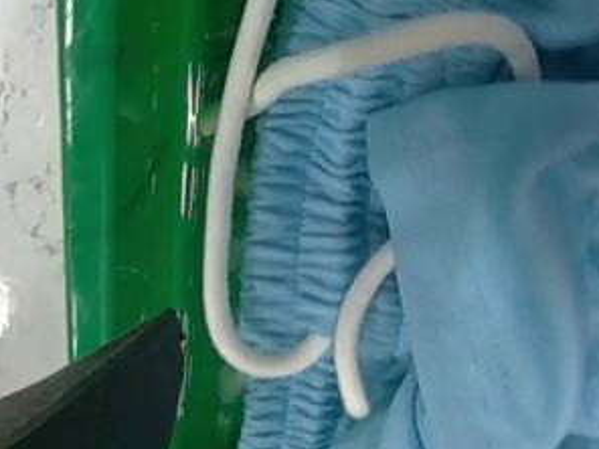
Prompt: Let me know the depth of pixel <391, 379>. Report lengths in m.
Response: Somewhere near 0.226 m.

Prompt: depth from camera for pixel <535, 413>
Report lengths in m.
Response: I'd say 0.190 m.

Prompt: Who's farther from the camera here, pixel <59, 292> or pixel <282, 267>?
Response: Pixel <59, 292> is further away.

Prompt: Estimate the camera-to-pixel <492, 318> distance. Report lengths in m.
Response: About 0.184 m from the camera.

